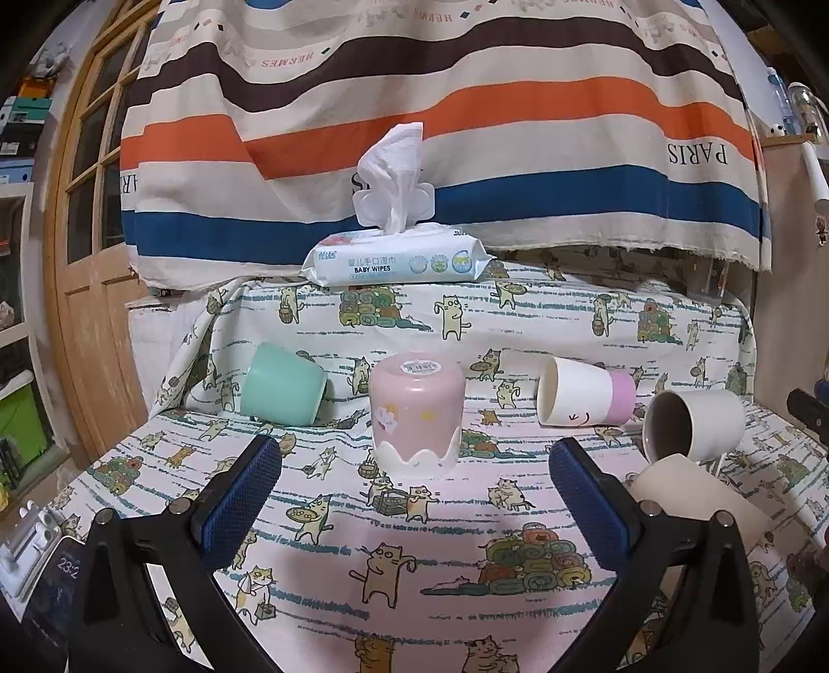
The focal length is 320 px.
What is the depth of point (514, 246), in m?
0.42
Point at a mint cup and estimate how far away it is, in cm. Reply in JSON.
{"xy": [282, 386], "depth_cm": 32.5}
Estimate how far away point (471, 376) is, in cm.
38.1
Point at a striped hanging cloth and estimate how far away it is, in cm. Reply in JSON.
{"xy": [441, 119], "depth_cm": 35.2}
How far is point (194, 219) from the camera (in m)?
0.33
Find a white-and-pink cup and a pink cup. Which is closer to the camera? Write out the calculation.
White-and-pink cup: at (585, 398), depth ≈ 29.5 cm
Pink cup: at (415, 411), depth ≈ 23.7 cm
Comparison: 23.7 < 29.5
Answer: pink cup
